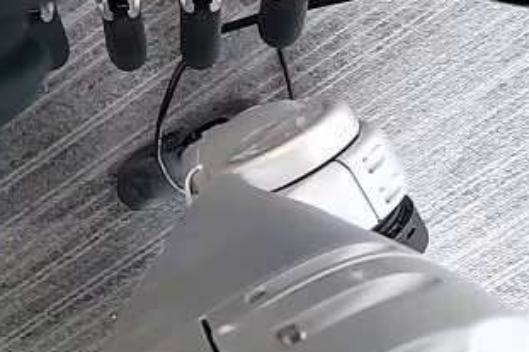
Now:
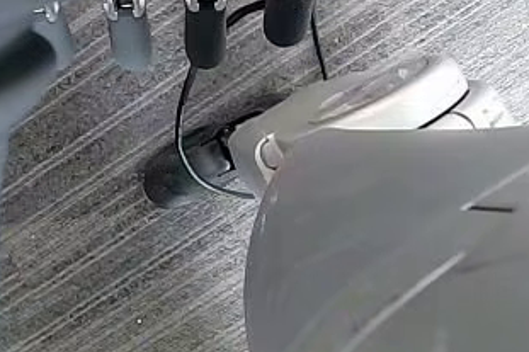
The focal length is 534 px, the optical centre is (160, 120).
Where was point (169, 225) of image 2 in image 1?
[141, 226]
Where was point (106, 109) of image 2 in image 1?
[79, 116]
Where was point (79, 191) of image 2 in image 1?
[54, 195]
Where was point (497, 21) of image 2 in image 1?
[450, 29]
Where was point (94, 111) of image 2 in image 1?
[68, 118]
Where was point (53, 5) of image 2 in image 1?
on the gripper
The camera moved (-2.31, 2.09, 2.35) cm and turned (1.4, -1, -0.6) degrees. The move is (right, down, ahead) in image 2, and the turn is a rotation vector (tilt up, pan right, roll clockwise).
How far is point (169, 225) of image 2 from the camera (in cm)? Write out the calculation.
In image 1: (141, 226)
Lens distortion: small
Corrected for the turn = (141, 226) rotated by (-1.4, 1, 0.6) degrees = (149, 239)
Parallax in x = 149 - 169 = -20 px
Pixels from centre = 149 - 160 = -11 px
Depth = (focal length * move right - pixels from centre * move ahead) / parallax = (534 * (-2.31) - (-11) * 2.35) / (-20) = (-1233.54 - (-25.85)) / (-20) = -1207.69 / (-20) = 60.4 cm
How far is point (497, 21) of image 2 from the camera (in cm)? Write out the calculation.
In image 1: (450, 29)
Lens distortion: small
Corrected for the turn = (450, 29) rotated by (-1.4, 1, 0.6) degrees = (462, 45)
Parallax in x = 462 - 497 = -35 px
Pixels from centre = 462 - 160 = 302 px
Depth = (focal length * move right - pixels from centre * move ahead) / parallax = (534 * (-2.31) - 302 * 2.35) / (-35) = (-1233.54 - 709.7) / (-35) = -1943.24 / (-35) = 55.5 cm
